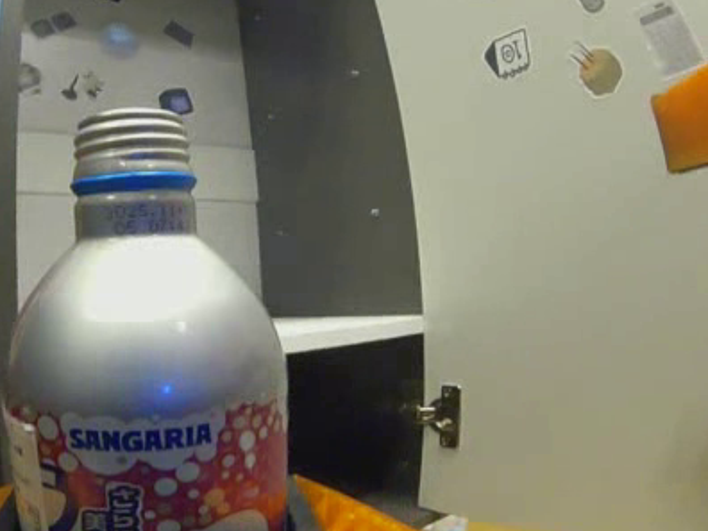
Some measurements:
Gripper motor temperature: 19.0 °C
### Between the spot at <578, 469> and the silver bottle at pixel <145, 472>, how far is it? Report lengths in centimetres. Roughly is fine. Just the number.
39

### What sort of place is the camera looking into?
A cabinet with a shelf

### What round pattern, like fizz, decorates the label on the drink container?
Bubbles

### Need depth of the silver bottle at pixel <145, 472> from the camera. Report lengths in centimetres. Roughly is fine. Just the number.
9

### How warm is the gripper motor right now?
The gripper motor is at 19.0 °C.

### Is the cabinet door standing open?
Yes, it's open.

